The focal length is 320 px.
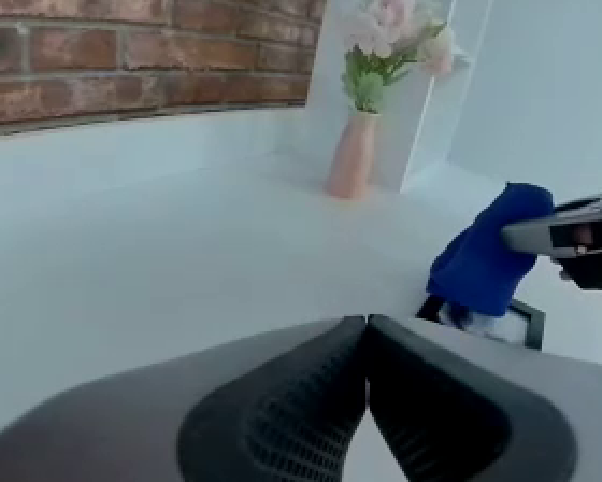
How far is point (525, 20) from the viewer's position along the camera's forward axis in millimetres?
485

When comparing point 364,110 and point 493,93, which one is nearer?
point 364,110

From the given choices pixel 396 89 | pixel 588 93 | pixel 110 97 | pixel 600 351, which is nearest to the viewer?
pixel 600 351

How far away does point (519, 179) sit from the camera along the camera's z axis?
26.02 inches

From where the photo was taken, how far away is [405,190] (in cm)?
53.1

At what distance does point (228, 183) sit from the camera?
447mm

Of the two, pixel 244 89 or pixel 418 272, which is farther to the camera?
pixel 244 89

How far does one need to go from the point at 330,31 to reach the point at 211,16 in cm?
20.3

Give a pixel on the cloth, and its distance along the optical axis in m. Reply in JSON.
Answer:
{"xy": [486, 252], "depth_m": 0.282}

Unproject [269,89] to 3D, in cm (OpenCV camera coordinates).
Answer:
(-7.0, -29.4, 59.8)

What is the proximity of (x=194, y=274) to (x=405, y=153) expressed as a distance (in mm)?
361

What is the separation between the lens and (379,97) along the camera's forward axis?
373mm

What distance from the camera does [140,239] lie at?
0.322m

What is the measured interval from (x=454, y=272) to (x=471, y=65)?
542 millimetres

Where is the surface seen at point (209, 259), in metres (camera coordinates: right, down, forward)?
(-0.087, 0.019, 0.319)

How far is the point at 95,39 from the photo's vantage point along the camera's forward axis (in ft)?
1.084

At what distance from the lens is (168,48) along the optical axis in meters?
0.406

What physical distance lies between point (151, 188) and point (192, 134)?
93 millimetres
